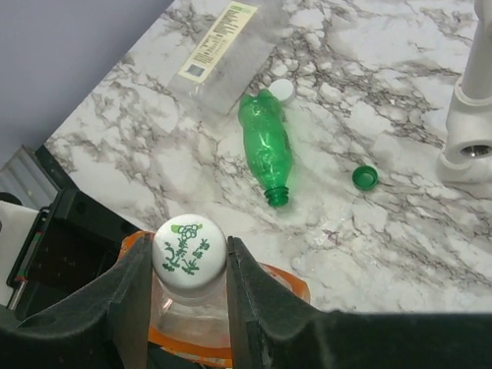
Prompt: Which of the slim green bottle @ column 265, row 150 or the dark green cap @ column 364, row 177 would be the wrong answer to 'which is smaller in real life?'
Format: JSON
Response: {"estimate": "the slim green bottle"}

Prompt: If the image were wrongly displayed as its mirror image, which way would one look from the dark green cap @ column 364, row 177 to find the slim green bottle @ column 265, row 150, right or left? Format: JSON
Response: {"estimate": "right"}

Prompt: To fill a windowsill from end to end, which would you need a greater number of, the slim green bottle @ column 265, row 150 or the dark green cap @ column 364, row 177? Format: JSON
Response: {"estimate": "the dark green cap"}

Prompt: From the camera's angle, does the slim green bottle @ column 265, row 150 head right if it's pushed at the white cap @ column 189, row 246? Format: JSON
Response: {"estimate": "no"}

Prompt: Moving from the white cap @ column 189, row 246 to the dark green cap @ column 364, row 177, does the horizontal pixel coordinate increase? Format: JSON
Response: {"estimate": "yes"}

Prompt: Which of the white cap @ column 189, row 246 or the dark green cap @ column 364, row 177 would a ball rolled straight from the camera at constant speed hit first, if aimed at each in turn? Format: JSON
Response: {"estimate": "the white cap"}

